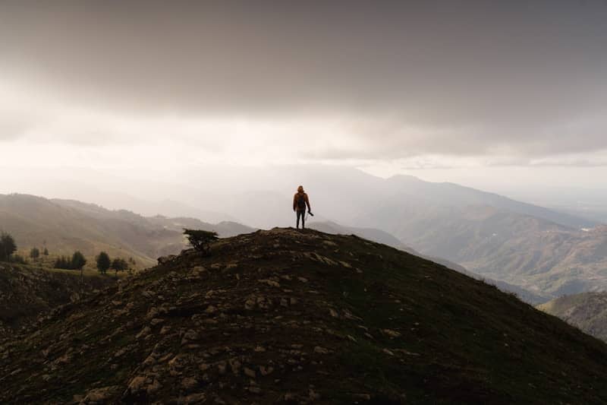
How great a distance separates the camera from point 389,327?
18297 mm

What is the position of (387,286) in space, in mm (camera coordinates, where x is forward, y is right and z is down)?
(23859, 6357, 6329)

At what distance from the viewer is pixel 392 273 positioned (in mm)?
27922

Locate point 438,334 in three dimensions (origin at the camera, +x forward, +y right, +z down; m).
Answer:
(18.81, 8.10, 7.89)

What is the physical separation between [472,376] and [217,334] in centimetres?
1189

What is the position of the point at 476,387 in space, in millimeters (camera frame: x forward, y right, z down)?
(13641, 7516, 8026)

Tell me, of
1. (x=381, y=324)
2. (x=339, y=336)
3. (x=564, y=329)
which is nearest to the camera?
(x=339, y=336)

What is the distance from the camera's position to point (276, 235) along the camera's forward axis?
30594 mm

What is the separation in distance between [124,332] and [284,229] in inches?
790

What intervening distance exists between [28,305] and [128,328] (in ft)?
224

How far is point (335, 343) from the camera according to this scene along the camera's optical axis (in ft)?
47.5

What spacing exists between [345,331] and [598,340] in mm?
34499

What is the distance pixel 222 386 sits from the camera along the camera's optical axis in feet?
37.0

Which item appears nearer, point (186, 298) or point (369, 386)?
point (369, 386)

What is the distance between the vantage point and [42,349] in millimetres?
18797

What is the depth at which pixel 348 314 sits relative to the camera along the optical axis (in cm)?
1800

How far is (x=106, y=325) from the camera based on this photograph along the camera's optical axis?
61.2 ft

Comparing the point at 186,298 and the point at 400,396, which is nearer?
the point at 400,396

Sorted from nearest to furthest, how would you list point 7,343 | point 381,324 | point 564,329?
point 381,324
point 7,343
point 564,329

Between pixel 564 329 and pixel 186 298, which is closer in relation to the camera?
pixel 186 298

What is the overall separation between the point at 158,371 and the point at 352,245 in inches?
961

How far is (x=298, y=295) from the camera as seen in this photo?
62.1 ft

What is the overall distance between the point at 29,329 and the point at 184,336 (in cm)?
1959
